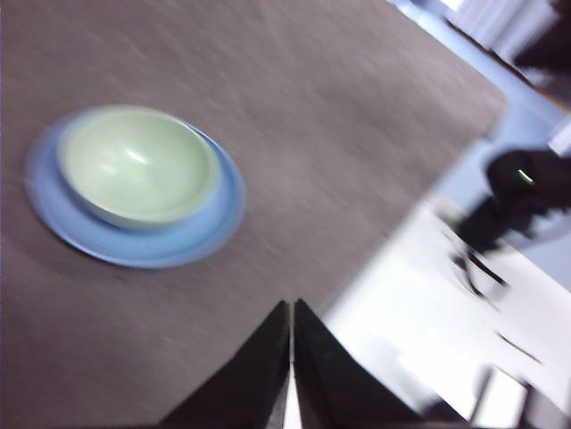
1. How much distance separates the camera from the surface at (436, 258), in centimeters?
53.1 centimeters.
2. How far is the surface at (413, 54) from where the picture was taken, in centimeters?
87.8 centimeters.
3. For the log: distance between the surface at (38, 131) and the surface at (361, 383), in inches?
18.7 inches.
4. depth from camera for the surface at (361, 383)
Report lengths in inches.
3.0 inches.
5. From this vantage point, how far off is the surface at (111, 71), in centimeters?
52.9 centimeters.
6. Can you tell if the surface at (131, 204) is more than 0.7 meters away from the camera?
No.
